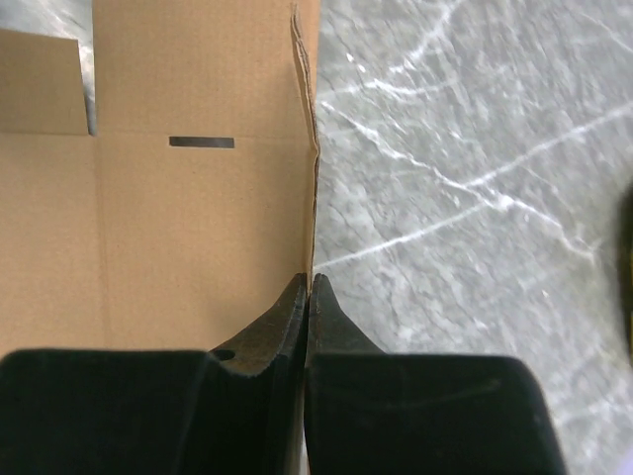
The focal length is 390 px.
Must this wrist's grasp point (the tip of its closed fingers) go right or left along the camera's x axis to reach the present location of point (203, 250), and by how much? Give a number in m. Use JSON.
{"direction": "left", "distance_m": 0.054}

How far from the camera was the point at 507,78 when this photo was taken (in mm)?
313

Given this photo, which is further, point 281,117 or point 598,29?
point 598,29

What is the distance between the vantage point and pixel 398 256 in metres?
0.28

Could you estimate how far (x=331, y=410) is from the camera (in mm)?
31

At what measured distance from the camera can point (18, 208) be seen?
175mm

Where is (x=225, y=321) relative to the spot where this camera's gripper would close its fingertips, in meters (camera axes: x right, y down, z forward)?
(-0.044, 0.025, 0.046)

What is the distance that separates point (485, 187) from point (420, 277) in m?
0.09

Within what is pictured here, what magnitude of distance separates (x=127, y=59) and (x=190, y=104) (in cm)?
3.5

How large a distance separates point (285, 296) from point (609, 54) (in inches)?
16.95

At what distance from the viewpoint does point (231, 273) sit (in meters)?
0.19

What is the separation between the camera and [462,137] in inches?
11.60

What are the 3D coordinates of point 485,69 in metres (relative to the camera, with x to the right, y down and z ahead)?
(0.125, -0.129, 0.300)

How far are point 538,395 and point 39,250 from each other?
0.21 meters

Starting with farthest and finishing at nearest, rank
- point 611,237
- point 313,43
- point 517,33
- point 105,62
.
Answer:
point 611,237, point 517,33, point 313,43, point 105,62

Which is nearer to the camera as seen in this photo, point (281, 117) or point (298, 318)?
point (298, 318)

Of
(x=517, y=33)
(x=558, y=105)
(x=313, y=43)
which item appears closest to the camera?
(x=313, y=43)

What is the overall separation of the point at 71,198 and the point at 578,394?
469mm

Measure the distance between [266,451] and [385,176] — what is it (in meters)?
0.22

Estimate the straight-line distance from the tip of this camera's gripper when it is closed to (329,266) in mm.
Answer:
102

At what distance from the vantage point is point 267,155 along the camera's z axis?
0.629 ft

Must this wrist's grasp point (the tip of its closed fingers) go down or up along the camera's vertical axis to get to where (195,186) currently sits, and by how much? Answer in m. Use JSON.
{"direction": "up", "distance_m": 0.042}

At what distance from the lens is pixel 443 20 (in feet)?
0.91

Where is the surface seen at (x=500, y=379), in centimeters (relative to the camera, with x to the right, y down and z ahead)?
(1.5, 1.2, 3.2)

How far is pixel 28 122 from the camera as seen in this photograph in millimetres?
173

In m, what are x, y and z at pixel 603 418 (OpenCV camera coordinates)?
(0.305, 0.199, 0.419)
